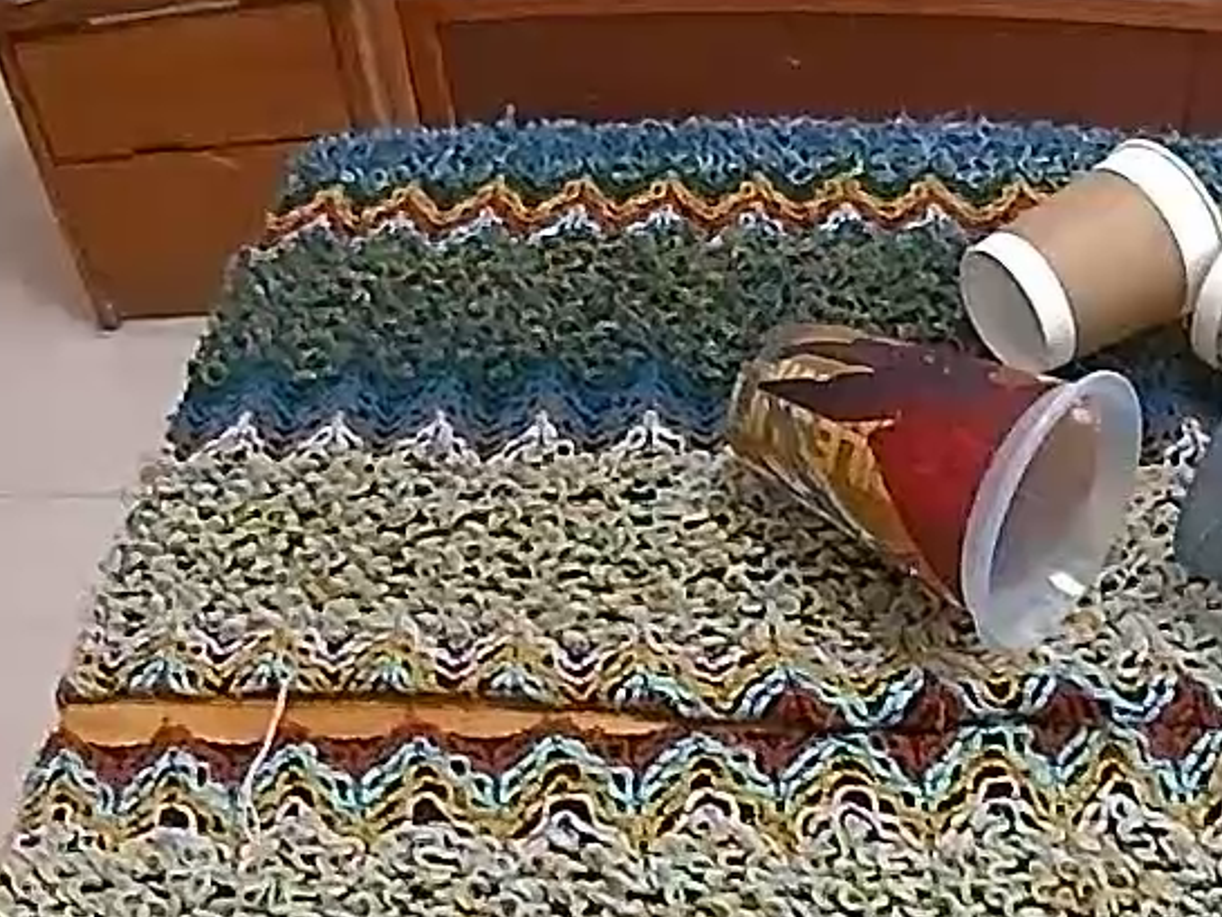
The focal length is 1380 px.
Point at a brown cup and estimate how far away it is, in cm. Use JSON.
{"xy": [1084, 249], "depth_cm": 47.4}
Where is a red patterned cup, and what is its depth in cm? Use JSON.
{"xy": [938, 474], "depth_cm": 39.0}
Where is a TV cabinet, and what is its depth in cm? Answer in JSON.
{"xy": [1028, 14], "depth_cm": 133.4}
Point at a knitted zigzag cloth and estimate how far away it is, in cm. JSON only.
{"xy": [803, 888], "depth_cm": 38.1}
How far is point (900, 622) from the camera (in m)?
0.438
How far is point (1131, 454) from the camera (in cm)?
43.3
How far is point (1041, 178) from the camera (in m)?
0.598
